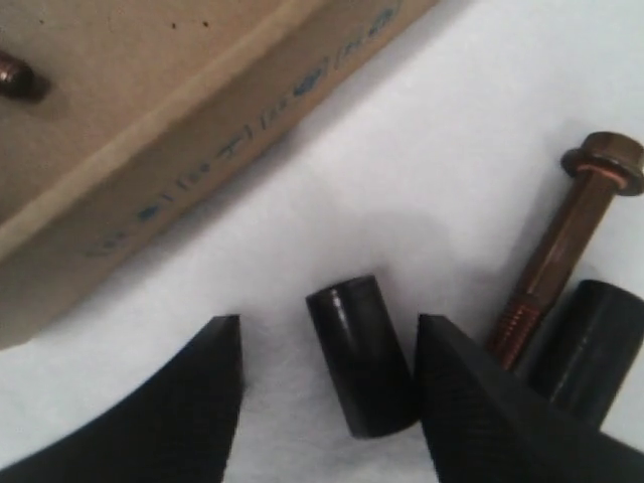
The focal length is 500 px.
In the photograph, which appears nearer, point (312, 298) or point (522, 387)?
point (522, 387)

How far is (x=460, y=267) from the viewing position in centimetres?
12.1

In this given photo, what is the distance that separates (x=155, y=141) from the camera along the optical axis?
0.068m

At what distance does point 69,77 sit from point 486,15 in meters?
0.103

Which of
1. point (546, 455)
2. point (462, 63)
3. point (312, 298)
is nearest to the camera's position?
point (546, 455)

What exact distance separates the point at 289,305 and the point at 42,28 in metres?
0.087

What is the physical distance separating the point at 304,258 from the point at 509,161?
5.7 centimetres

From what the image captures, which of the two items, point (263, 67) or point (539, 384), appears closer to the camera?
point (263, 67)

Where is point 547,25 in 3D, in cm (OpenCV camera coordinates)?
(5.7, -5.0, 12.8)

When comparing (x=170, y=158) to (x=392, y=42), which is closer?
(x=170, y=158)

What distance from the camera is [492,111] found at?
0.411 ft

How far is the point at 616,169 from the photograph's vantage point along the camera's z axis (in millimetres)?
111

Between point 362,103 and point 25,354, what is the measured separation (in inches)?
3.86

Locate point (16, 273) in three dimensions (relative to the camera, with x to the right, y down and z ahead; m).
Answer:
(-0.044, 0.008, 0.072)

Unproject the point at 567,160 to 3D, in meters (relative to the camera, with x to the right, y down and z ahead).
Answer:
(0.057, -0.014, 0.117)

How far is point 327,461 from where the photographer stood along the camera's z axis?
4.55 inches

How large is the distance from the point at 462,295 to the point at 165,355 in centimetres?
7.1

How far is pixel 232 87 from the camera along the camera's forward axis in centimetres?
7.2

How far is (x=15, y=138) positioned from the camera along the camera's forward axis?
115mm

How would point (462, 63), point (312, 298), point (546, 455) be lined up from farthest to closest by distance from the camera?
point (462, 63), point (312, 298), point (546, 455)

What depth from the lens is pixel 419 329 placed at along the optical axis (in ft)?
0.371

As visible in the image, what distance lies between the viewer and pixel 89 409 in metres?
0.113

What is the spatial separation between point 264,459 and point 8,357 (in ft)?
0.204
